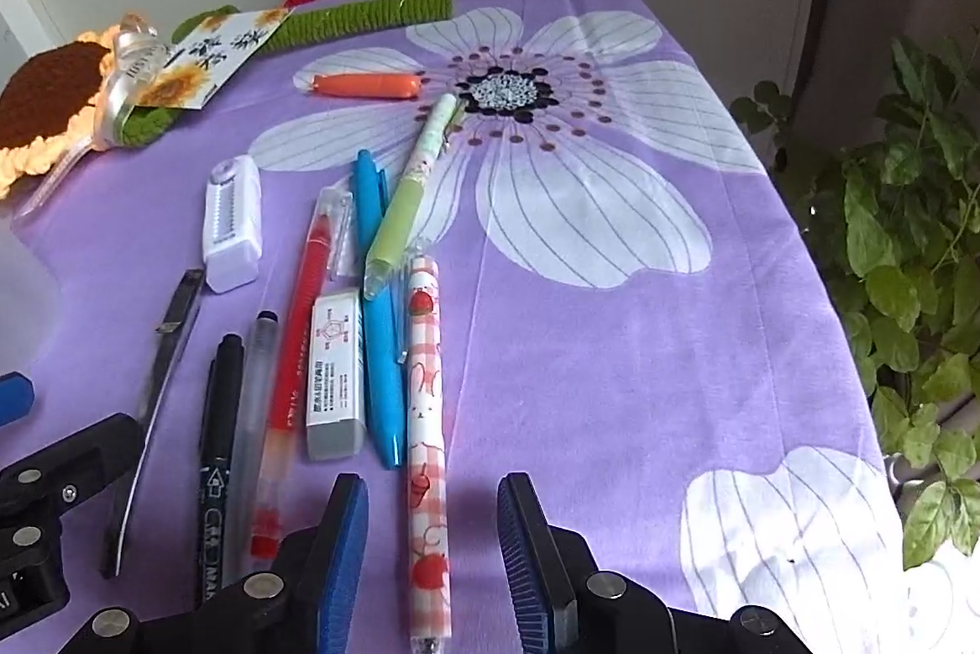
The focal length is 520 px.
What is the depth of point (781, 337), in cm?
13.9
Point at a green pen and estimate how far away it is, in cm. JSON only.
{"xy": [414, 201], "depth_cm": 18.3}
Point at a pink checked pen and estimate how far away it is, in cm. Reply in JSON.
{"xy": [427, 453], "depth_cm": 13.7}
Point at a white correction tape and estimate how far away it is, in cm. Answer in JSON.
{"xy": [233, 226], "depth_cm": 19.5}
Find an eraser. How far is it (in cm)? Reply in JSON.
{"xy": [336, 377], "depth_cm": 15.3}
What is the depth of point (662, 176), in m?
0.184
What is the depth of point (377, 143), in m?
0.228
